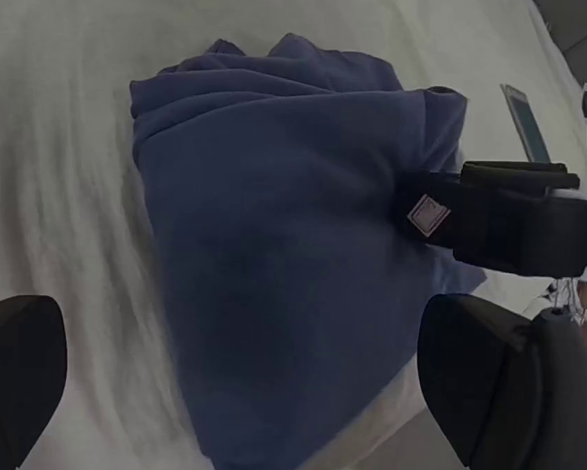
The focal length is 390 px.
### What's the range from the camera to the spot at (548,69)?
66.3 centimeters.

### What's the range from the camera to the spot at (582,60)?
67.4 centimeters.

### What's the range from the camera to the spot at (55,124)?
14.0 centimeters.

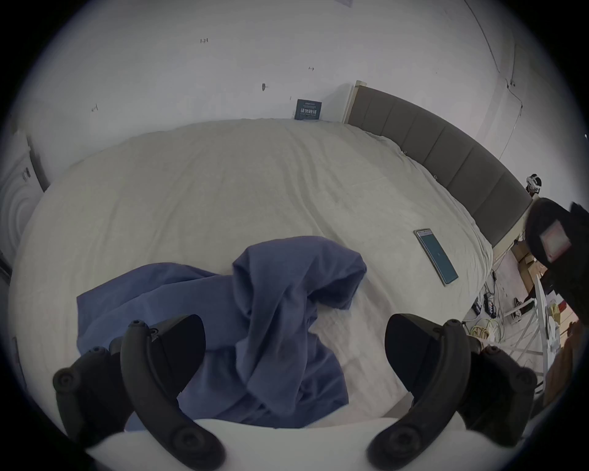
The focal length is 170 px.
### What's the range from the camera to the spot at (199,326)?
8.0 centimeters.

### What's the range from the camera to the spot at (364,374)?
17.7 centimeters.

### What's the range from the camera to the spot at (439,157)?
53.3 centimeters.

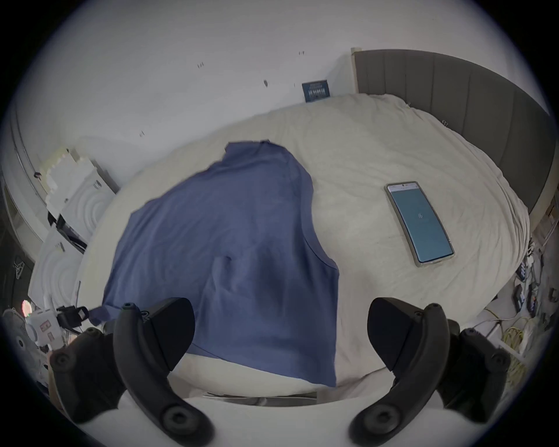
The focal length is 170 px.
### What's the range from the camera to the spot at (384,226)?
22.7 centimeters.

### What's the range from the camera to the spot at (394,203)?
24.3 centimeters.

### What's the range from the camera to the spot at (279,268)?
22.8 centimeters.

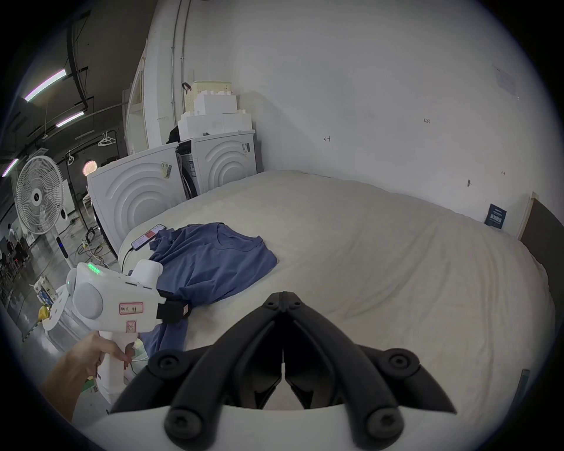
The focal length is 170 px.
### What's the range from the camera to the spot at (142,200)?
70.8 centimeters.

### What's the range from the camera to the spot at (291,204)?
67.6 centimeters.

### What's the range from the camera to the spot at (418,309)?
23.6 centimeters.

